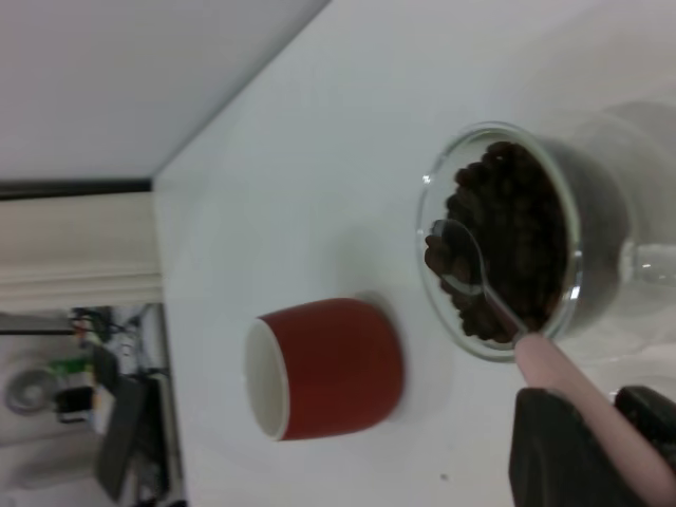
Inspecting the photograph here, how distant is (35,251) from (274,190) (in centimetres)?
49.5

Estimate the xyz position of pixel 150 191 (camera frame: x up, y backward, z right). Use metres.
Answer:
(0.105, -1.004, -0.283)

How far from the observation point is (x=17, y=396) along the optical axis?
243.6cm

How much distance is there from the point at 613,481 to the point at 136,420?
143.4cm

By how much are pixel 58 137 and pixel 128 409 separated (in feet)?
2.876

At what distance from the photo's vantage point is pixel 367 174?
1.497 feet

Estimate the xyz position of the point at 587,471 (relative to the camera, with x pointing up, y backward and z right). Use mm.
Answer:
(-30, -92, 36)

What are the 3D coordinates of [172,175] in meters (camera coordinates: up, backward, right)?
(0.117, -0.902, -0.224)

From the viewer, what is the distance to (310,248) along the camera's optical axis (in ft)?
1.788

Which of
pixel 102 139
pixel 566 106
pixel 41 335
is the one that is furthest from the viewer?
pixel 41 335

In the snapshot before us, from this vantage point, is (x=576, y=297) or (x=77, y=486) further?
(x=77, y=486)

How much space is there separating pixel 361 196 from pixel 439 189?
200 mm

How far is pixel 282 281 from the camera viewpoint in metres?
0.602

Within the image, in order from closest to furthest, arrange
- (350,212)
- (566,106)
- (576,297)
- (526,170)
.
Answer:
(576,297)
(526,170)
(566,106)
(350,212)

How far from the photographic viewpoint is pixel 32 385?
245.7 cm

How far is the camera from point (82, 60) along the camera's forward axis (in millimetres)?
564

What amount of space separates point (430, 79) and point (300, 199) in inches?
7.74

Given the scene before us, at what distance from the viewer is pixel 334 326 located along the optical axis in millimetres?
415

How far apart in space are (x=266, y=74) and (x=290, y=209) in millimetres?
130

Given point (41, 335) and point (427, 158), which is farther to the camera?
point (41, 335)

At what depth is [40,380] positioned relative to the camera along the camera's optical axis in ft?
8.095

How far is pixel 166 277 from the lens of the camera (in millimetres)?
978
